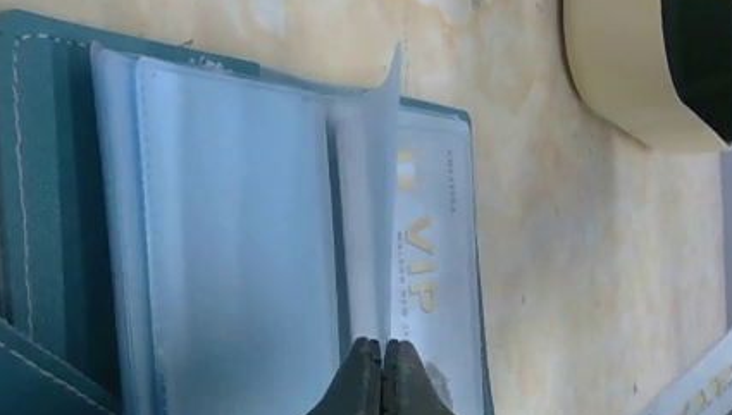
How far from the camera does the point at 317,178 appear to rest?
16.9 centimetres

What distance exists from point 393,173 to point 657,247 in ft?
1.035

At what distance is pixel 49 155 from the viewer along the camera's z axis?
120mm

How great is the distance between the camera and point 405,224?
0.648 ft

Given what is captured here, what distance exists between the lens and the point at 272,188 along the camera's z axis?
0.156 metres

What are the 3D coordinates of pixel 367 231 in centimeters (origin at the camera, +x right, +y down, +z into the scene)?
(0.0, 0.6, 18.2)

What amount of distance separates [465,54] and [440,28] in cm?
1.8

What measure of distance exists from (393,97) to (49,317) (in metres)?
0.102

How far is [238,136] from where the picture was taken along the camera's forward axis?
0.483 feet

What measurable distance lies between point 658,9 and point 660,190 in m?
0.194

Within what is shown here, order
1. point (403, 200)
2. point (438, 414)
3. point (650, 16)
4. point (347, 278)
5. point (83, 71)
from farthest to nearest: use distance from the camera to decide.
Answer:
point (650, 16) > point (403, 200) > point (347, 278) > point (83, 71) > point (438, 414)

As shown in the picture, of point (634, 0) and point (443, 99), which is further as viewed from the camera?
point (634, 0)

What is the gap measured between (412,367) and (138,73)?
6.7cm

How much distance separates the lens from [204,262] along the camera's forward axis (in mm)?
136

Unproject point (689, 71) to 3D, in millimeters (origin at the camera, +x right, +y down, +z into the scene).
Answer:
(185, -77, 426)

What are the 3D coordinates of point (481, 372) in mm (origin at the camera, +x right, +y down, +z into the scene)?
(36, 51, 227)

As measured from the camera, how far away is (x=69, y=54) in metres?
0.125

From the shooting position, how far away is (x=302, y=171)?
0.542ft

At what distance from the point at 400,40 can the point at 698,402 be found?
0.133 meters

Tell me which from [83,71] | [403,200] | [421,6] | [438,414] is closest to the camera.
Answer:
[438,414]

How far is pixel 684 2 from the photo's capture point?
0.427m

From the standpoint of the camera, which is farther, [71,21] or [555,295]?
[555,295]

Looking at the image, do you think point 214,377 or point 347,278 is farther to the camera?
point 347,278
